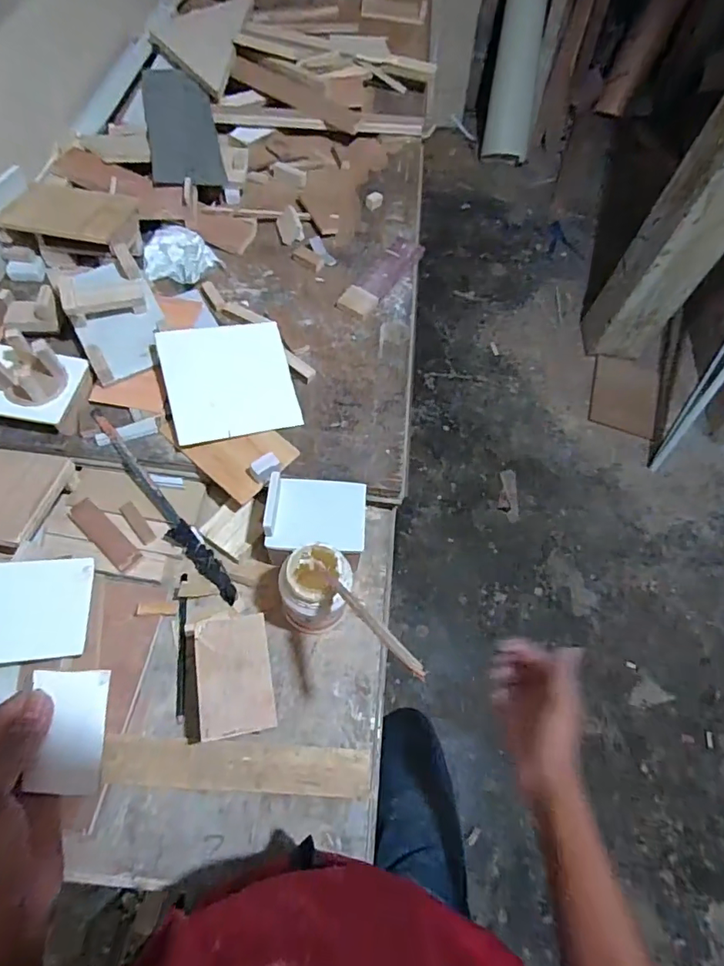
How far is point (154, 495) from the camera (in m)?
0.62
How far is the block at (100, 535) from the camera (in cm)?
62.5
